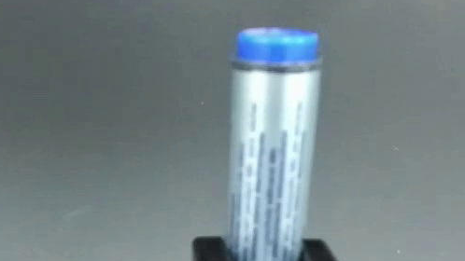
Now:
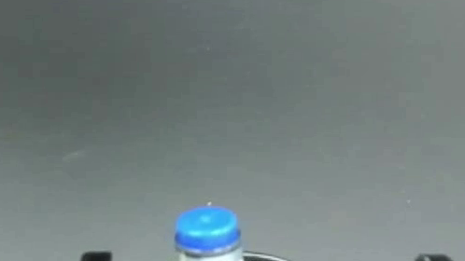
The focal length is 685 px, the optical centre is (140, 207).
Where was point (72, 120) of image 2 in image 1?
[73, 179]
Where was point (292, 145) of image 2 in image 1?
hidden
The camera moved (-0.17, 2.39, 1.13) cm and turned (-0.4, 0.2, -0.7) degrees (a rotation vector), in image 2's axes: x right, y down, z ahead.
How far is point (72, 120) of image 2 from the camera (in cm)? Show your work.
Match in image 1: (73, 179)
Lens distortion: small
With the camera's turn undone = (73, 179) rotated by (0.4, -0.2, 0.7) degrees = (71, 173)
Parallax in y = 173 - 120 = 53 px
Pixels from centre = 173 - 207 = -34 px
Depth = (focal length × move down - pixels from centre × move ahead) / parallax = (685 × 2.39 - (-34) × 1.13) / 53 = (1637.15 - (-38.42)) / 53 = 1675.57 / 53 = 31.6 cm
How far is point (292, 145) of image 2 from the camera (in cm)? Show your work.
Match in image 1: hidden, so can't triangulate
Estimated depth ≈ 32.7 cm
